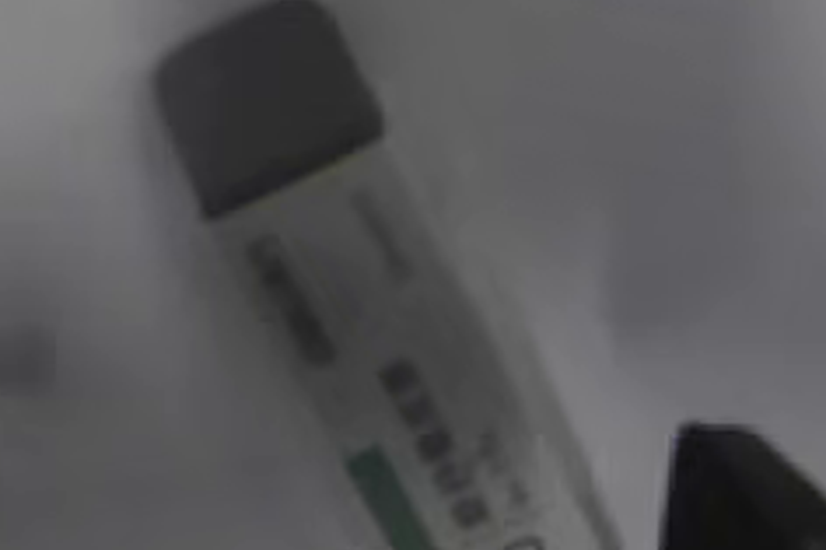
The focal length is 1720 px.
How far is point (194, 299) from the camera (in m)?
0.144
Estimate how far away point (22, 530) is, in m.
0.150
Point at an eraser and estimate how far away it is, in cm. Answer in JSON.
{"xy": [390, 352], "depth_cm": 13.7}
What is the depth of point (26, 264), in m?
0.141
